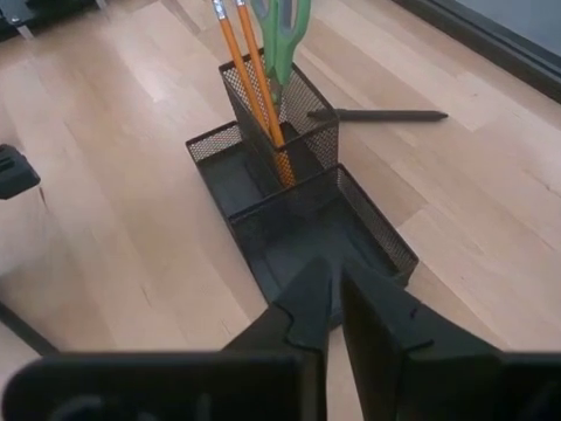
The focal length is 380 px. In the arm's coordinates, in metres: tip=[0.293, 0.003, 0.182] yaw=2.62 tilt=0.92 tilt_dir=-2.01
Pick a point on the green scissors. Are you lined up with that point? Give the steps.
Green scissors: at (284, 33)
Spot straight below the gripper: (346, 376)
Gap right in the picture ≈ -0.036 m
Gap up in the picture ≈ 0.238 m
Picture right, in the arm's axes = (cos(yaw), sin(yaw)) = (cos(2.62), sin(2.62)) = (-0.867, 0.498)
Picture up, in the arm's axes = (-sin(yaw), cos(yaw)) = (-0.498, -0.867)
Move = gap right · picture right + gap up · picture up = -0.036 · (-0.867, 0.498) + 0.238 · (-0.498, -0.867) = (-0.087, -0.224) m
Goal = tip + move = (0.293, 0.003) + (-0.087, -0.224) = (0.206, -0.221) m
Distance to move = √((-0.087)² + (-0.224)²) = 0.240 m
Lined up (within 0.02 m)? 0.240 ≥ 0.02, so no
